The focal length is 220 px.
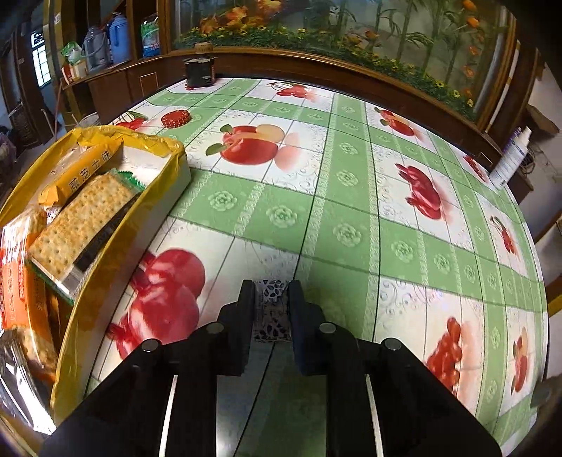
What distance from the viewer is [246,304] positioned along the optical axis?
0.098 m

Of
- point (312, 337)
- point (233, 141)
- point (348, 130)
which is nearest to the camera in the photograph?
point (312, 337)

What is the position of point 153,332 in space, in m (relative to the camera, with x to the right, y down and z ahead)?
(-0.071, 0.062, 0.108)

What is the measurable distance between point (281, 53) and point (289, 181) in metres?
0.956

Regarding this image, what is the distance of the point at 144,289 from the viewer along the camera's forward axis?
0.122 metres

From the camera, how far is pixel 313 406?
9.1 centimetres

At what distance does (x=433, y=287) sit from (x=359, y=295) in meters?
0.075

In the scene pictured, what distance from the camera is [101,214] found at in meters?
0.106

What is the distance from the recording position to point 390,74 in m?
0.719

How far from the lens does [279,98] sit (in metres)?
0.309

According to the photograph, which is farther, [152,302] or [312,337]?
[152,302]

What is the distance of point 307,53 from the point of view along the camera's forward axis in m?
0.761

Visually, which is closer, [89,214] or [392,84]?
[89,214]

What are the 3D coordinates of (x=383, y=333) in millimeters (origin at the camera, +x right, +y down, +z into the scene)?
(75, 68, 117)

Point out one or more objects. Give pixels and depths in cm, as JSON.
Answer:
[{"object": "yellow snack box", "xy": [116, 246], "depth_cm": 10.1}, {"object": "dark small pot", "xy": [200, 72], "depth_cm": 31.0}]

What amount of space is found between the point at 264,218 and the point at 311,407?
133mm

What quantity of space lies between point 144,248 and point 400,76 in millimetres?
1195

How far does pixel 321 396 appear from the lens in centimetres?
9.4
